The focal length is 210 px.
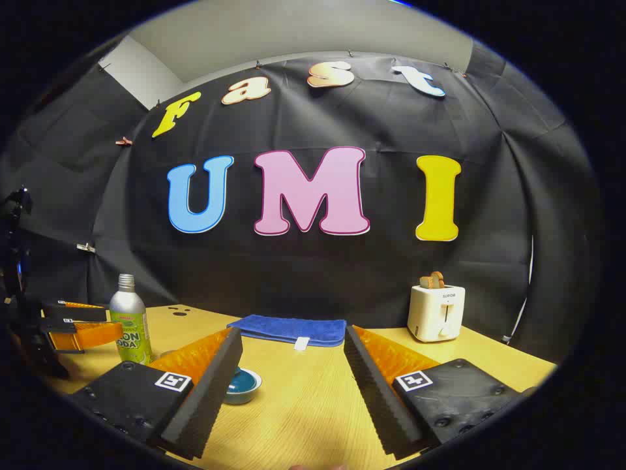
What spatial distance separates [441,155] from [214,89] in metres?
1.139

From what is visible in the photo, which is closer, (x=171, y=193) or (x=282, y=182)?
(x=282, y=182)

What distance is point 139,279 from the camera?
0.754 meters

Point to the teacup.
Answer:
(241, 384)

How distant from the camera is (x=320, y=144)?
0.622m

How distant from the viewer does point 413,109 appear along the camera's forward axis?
54.6 cm

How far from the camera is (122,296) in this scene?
194mm

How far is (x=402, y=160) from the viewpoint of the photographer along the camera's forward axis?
0.551 m

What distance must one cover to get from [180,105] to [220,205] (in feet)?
2.971

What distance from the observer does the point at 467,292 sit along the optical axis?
471 millimetres

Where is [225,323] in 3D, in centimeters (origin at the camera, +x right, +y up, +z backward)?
(-27.4, -32.2, -57.5)

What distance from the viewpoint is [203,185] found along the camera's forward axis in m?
0.699

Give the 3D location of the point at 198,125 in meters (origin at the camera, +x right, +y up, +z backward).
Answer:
(-0.524, 0.601, -0.755)

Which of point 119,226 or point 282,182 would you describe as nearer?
point 282,182

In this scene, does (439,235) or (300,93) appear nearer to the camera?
(439,235)

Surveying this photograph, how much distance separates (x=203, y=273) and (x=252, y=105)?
2.635 ft

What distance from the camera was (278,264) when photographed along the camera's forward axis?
635mm

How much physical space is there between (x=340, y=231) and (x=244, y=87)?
0.895 m

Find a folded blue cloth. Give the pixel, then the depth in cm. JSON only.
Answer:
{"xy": [288, 328], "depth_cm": 53.0}
